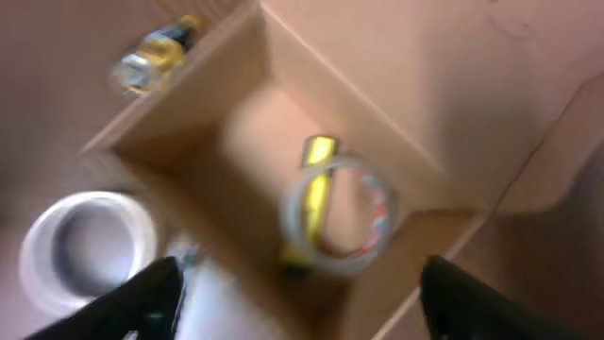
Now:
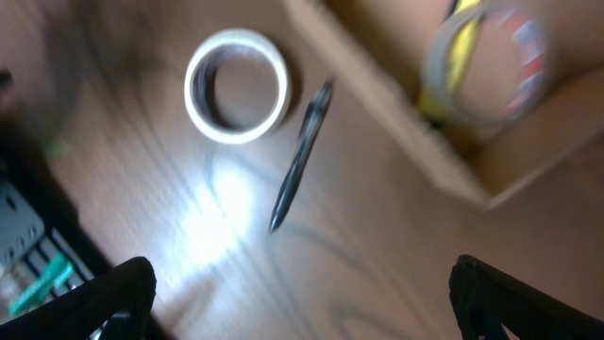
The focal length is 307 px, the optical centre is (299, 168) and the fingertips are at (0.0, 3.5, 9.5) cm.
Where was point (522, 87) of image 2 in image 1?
[376, 225]
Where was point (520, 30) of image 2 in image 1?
[365, 178]
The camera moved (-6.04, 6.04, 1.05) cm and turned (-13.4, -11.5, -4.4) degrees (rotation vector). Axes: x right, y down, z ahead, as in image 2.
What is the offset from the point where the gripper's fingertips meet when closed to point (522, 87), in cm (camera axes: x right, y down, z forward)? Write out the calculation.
Match in image 1: (376, 225)
Lens distortion: small
Corrected for the turn = (376, 225) rotated by (13.4, 11.5, 4.4) degrees = (442, 162)
Disparity in x = 442 - 522 = -80 px
Pixels from centre = 442 - 299 = 143 px
Depth = (focal length × move right - pixels from centre × move ahead) / disparity = (307 × (-6.04) - 143 × 1.05) / (-80) = (-1854.28 - 150.15) / (-80) = -2004.43 / (-80) = 25.1 cm
Right of the camera ≈ 18.5 cm
Down from the camera ≈ -6.7 cm
From the fingertips = (right, down, depth) - fingertips = (18.5, -6.7, 25.1) - (0.0, 3.5, 9.5) = (18.5, -10.2, 15.6) cm
Would the fingertips close on that exact spot? no
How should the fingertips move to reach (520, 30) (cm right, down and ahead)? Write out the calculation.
Match in image 1: (365, 178)
Lens distortion: small
Corrected for the turn = (365, 178) rotated by (13.4, 11.5, 4.4) degrees = (437, 111)
Disparity in x = 437 - 520 = -83 px
Pixels from centre = 437 - 299 = 138 px
Depth = (focal length × move right - pixels from centre × move ahead) / disparity = (307 × (-6.04) - 138 × 1.05) / (-83) = (-1854.28 - 144.9) / (-83) = -1999.18 / (-83) = 24.1 cm
Right of the camera ≈ 17.6 cm
Down from the camera ≈ -11.0 cm
From the fingertips = (right, down, depth) - fingertips = (17.6, -11.0, 24.1) - (0.0, 3.5, 9.5) = (17.6, -14.5, 14.6) cm
Would the fingertips close on that exact spot? no
